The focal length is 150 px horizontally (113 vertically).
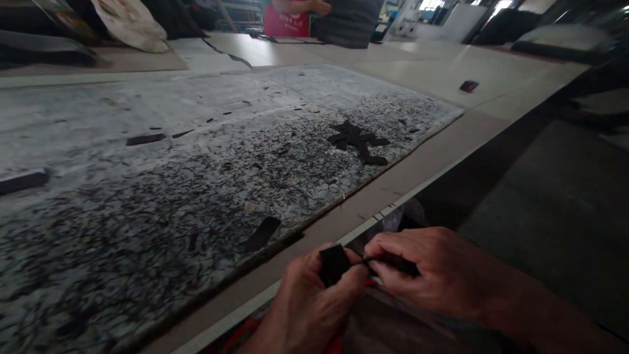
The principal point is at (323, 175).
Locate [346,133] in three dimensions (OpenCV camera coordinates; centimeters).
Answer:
(5.0, -12.1, 33.6)

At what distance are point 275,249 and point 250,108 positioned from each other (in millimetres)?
398

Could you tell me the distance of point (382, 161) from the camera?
305 mm

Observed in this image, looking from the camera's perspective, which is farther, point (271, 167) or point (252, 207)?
point (271, 167)

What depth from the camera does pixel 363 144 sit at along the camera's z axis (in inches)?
12.99

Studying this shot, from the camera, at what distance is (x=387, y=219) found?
0.962 metres

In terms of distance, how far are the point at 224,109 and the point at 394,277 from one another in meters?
0.484

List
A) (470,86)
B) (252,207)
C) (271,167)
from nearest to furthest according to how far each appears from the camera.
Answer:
(252,207), (271,167), (470,86)

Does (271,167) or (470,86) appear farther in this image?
(470,86)

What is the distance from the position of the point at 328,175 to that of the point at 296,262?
0.166 m

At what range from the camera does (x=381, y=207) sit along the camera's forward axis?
249 millimetres

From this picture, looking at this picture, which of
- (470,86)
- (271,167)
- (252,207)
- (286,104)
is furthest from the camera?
(470,86)

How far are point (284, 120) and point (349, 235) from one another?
1.091ft

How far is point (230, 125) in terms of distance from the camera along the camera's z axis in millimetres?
316

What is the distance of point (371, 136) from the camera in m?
0.355

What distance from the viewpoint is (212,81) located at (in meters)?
0.448

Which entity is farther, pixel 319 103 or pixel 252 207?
pixel 319 103

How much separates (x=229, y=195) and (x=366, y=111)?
0.428 m

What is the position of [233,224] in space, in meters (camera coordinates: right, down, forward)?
(-0.113, 0.083, 0.193)

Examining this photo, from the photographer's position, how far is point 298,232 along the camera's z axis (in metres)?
0.202

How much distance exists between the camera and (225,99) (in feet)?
1.274

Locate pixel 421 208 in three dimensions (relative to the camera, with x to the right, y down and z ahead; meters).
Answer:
(0.672, 0.305, 1.061)

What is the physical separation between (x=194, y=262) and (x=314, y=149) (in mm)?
264
